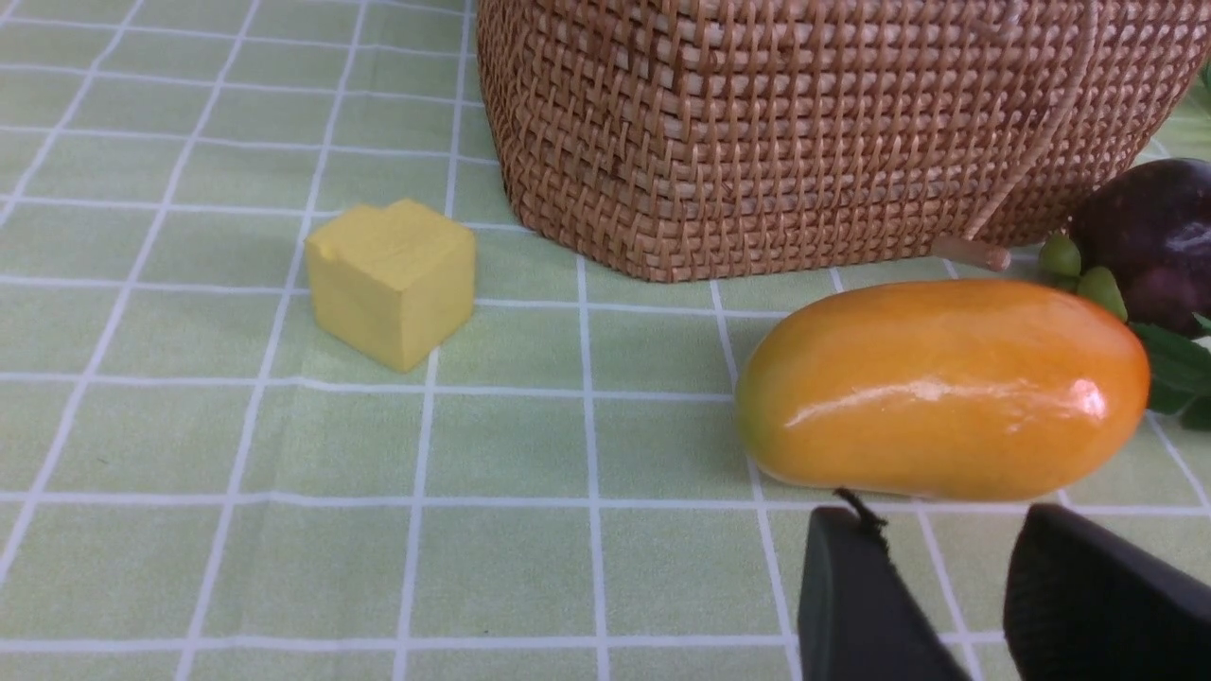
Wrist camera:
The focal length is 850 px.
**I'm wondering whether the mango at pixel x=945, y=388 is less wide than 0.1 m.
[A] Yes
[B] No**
[A] Yes

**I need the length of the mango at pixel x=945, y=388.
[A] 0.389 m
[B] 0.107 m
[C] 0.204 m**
[B] 0.107 m

